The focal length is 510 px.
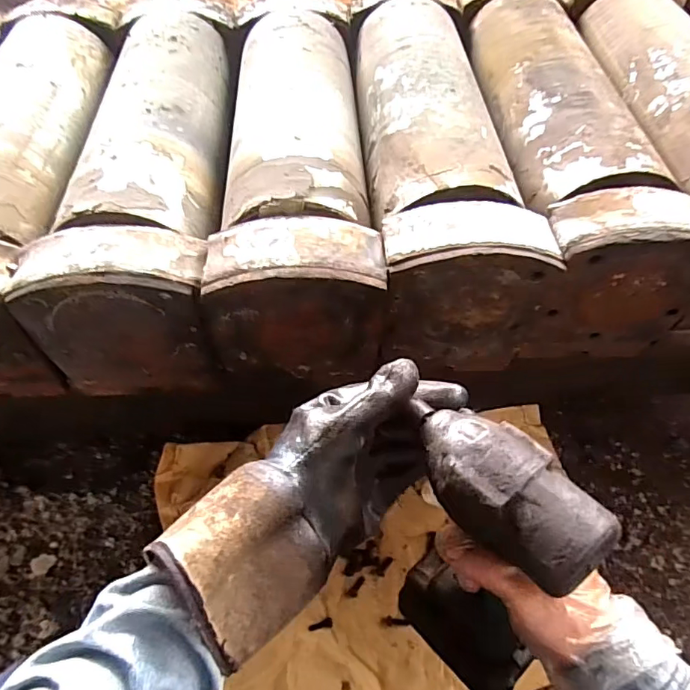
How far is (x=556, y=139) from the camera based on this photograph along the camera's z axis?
0.54m

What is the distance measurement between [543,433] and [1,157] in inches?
32.97

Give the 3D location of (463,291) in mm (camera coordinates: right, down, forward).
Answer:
(108, -48, 460)

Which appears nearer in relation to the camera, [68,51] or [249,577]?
[249,577]

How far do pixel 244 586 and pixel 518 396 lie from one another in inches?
28.08

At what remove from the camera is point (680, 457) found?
867 millimetres

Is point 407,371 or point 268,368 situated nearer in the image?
point 407,371

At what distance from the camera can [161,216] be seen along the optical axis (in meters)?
0.48

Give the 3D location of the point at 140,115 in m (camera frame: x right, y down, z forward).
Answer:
(-0.224, -0.252, 0.563)

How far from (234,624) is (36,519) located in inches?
26.62

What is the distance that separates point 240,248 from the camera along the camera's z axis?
0.44 m

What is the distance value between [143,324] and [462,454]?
32.1 cm

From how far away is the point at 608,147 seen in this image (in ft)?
1.66

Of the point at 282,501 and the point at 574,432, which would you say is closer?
the point at 282,501

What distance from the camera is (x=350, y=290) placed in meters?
0.43

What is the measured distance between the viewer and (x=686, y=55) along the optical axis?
61.9 centimetres

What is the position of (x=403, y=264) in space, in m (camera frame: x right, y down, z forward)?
(0.051, -0.070, 0.444)

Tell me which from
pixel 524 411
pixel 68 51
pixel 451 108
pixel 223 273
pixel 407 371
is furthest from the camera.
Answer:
pixel 524 411

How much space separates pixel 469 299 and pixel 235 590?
1.026 feet

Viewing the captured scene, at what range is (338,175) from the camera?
1.664 feet

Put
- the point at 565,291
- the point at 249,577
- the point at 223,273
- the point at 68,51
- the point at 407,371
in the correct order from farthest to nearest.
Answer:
the point at 68,51, the point at 565,291, the point at 223,273, the point at 407,371, the point at 249,577

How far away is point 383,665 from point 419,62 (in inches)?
30.44

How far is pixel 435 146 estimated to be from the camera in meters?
0.52
